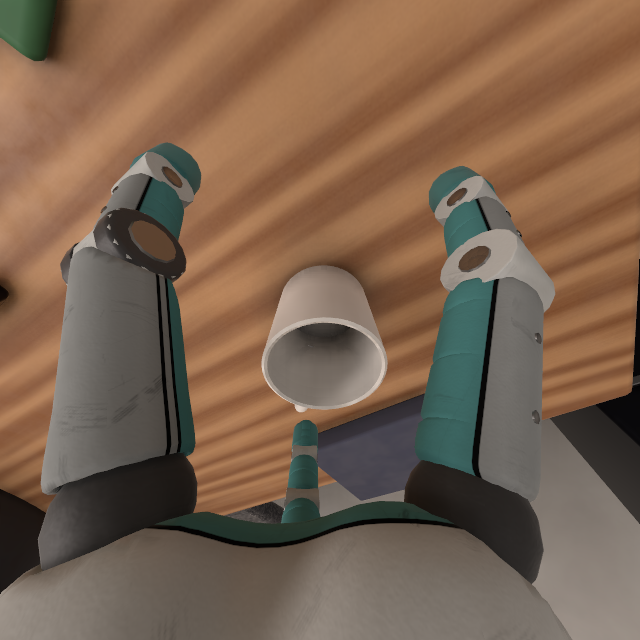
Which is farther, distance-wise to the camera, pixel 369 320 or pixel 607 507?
pixel 607 507

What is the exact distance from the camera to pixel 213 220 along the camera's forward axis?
21.9 cm

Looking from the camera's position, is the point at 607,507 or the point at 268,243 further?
the point at 607,507

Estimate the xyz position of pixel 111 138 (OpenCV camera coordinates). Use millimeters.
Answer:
(-152, -132, 187)

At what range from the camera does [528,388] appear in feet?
0.141

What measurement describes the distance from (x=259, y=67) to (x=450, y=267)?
0.195 meters

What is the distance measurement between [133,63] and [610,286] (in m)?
0.436

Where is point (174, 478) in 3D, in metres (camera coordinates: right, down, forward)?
(-0.022, 0.024, 0.040)

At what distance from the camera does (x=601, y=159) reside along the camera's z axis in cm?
19.4

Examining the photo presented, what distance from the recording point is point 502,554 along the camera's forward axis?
0.033 meters

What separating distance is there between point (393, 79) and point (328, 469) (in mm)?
447

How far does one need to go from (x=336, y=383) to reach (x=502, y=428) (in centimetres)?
19.0

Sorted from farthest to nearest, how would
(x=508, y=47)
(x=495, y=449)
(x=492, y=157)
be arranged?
(x=492, y=157), (x=508, y=47), (x=495, y=449)

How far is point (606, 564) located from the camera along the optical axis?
0.926m

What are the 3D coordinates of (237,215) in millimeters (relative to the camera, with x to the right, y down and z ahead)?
(-70, -88, 216)

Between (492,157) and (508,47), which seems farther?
(492,157)

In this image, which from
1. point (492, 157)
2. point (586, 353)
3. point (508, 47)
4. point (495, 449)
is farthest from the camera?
point (586, 353)

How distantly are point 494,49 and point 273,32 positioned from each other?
139mm

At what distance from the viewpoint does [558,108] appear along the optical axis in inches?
6.99

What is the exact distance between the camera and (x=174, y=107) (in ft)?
0.582

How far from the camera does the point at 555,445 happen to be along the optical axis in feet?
4.047

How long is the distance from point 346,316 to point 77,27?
0.791 feet

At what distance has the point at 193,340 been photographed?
0.954ft
